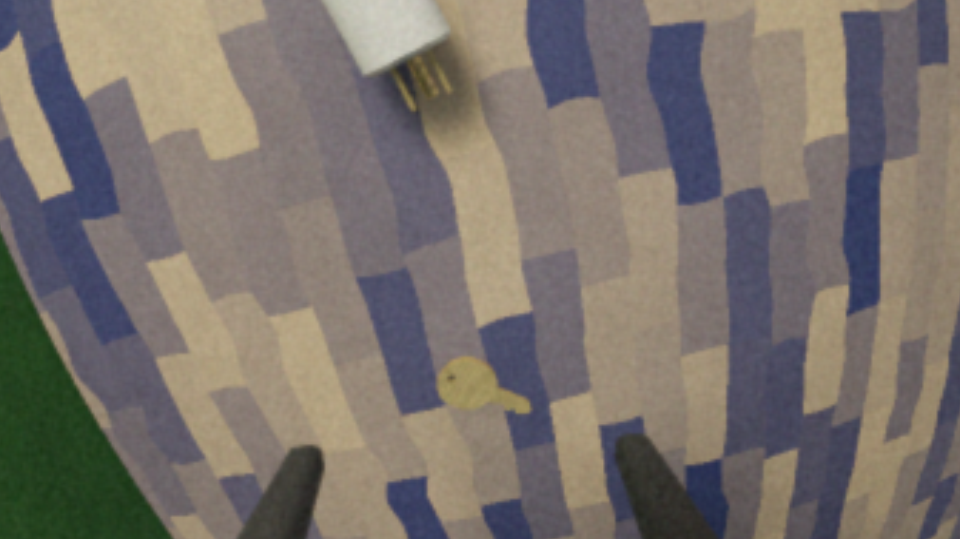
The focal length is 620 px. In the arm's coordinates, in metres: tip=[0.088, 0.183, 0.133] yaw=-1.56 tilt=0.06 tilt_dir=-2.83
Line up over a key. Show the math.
Key: pixel (477, 386)
Where the gripper would land: (456, 257)
Error right in the picture ≈ 0.006 m
Error up in the picture ≈ -0.059 m
Picture right, in the arm's axes = (cos(yaw), sin(yaw)) = (cos(-1.56), sin(-1.56)) = (0.011, -1.000)
Picture up, in the arm's axes = (-sin(yaw), cos(yaw)) = (1.000, 0.011)
Move = error right × picture right + error up × picture up = 0.006 × (0.011, -1.000) + (-0.059) × (1.000, 0.011) = (-0.059, -0.007) m
New position = tip + move = (0.088, 0.183) + (-0.059, -0.007) = (0.029, 0.176) m
Distance to move = √((-0.059)² + (-0.007)²) = 0.059 m
Already lined up (within 0.02 m)? 0.059 ≥ 0.02, so no
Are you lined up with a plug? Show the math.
Plug: pixel (383, 7)
Where the gripper would land: (456, 257)
Error right in the picture ≈ -0.019 m
Error up in the picture ≈ 0.096 m
Picture right, in the arm's axes = (cos(yaw), sin(yaw)) = (cos(-1.56), sin(-1.56)) = (0.011, -1.000)
Picture up, in the arm's axes = (-sin(yaw), cos(yaw)) = (1.000, 0.011)
Move = error right × picture right + error up × picture up = -0.019 × (0.011, -1.000) + 0.096 × (1.000, 0.011) = (0.096, 0.020) m
New position = tip + move = (0.088, 0.183) + (0.096, 0.020) = (0.184, 0.203) m
Distance to move = √(0.096² + 0.020²) = 0.098 m
Lined up (within 0.02 m)? 0.098 ≥ 0.02, so no
